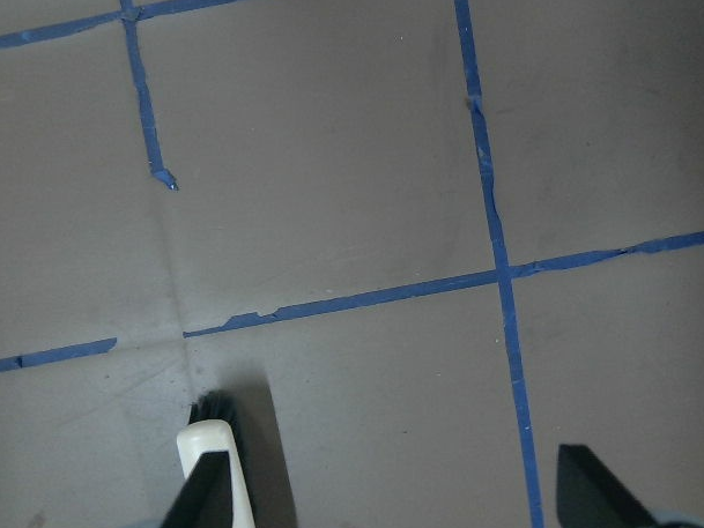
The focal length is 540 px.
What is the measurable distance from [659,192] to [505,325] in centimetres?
15.2

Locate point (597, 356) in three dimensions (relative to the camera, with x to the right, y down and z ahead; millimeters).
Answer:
(190, 72, 417)

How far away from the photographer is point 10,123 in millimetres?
401

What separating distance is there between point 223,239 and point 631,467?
367 millimetres

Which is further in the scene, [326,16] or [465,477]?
[465,477]

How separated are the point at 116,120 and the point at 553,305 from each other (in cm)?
35.9

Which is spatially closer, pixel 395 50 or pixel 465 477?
pixel 395 50

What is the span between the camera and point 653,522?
11.1 centimetres

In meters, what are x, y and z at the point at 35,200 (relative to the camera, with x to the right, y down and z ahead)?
(-0.240, -0.048, 0.406)

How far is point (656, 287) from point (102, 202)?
42.7 centimetres

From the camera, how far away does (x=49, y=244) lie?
1.344ft

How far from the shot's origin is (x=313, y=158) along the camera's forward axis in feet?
1.323

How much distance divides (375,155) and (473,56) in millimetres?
102

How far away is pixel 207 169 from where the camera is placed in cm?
40.4

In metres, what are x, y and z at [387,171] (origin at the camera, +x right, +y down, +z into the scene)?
(0.027, -0.069, 0.404)

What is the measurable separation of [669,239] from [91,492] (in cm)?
49.4

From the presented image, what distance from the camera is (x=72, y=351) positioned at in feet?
1.369

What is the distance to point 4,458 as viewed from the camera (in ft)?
1.395

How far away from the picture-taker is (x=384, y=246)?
410 mm

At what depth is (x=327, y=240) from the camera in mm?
409
